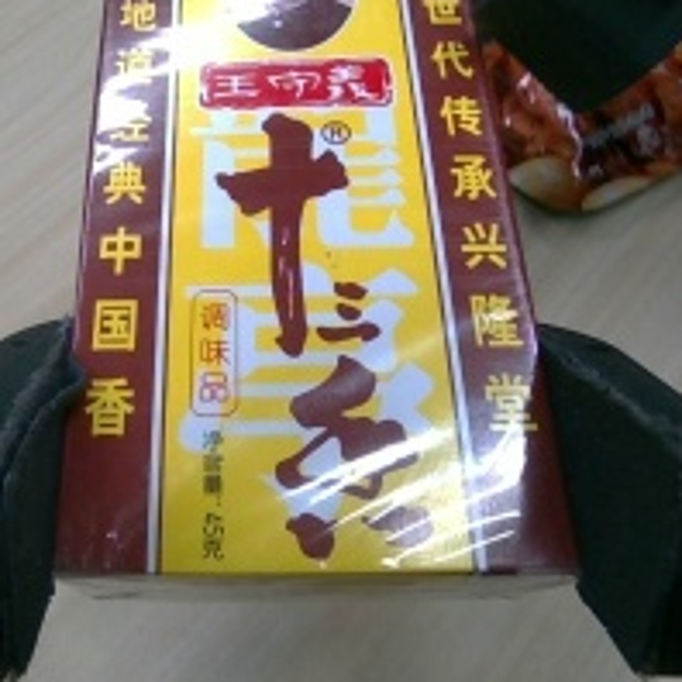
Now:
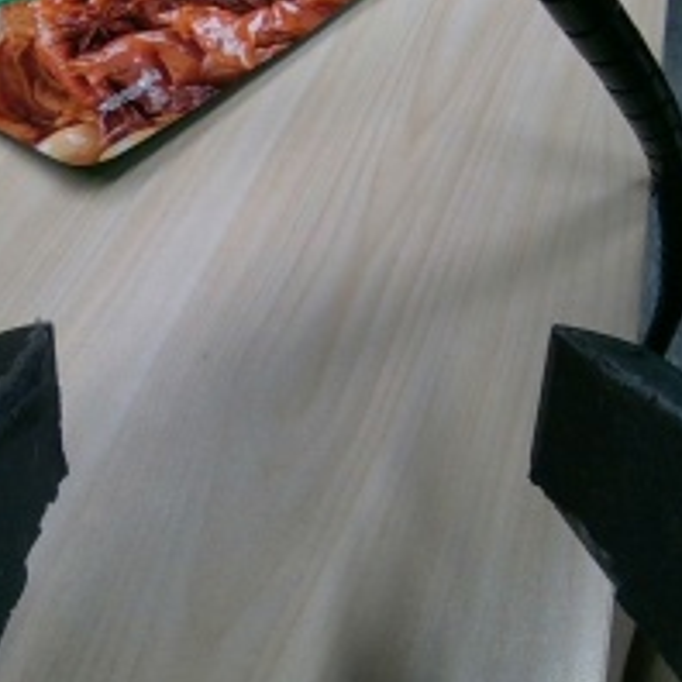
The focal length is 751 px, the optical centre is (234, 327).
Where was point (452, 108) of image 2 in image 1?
out of view
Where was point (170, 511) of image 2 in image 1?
hidden
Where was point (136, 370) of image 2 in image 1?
hidden
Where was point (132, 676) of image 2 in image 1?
out of view
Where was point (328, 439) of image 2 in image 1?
out of view
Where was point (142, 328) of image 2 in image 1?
hidden
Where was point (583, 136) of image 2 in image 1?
out of view
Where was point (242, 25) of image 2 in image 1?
out of view
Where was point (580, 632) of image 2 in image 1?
out of view
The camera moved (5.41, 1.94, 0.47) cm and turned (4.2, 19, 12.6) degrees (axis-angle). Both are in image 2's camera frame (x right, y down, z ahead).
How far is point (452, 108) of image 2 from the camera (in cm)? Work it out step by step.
Match in image 1: out of view, so can't triangulate
Estimated depth: about 23.1 cm
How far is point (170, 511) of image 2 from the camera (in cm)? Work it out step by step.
Match in image 1: hidden, so can't triangulate
Estimated depth: about 15.6 cm
